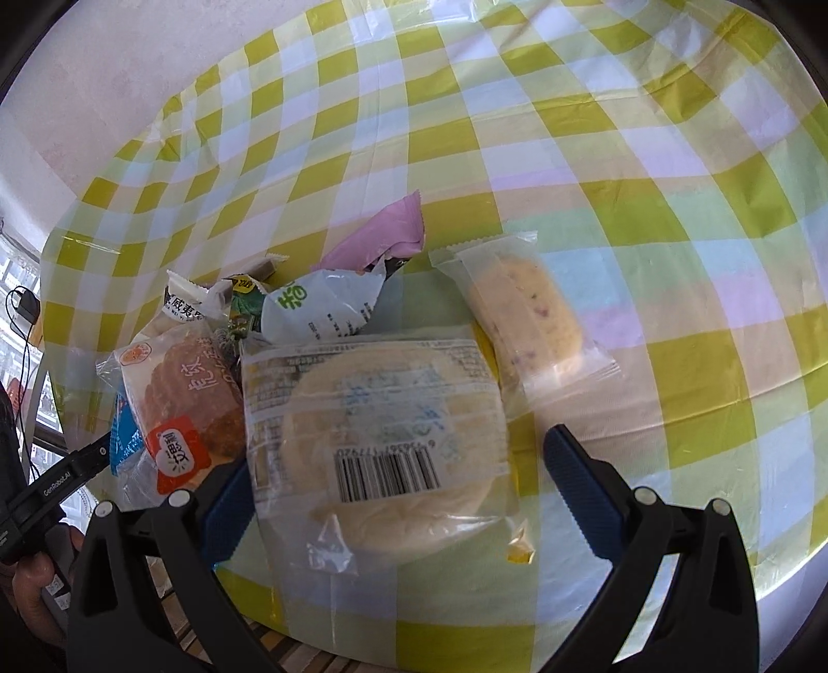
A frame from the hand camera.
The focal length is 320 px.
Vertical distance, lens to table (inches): 5.0
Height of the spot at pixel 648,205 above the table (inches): 0.0
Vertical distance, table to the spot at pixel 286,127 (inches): 0.7
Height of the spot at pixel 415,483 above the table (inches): 1.7
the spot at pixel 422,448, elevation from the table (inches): 1.7
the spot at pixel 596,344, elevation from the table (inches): 0.0
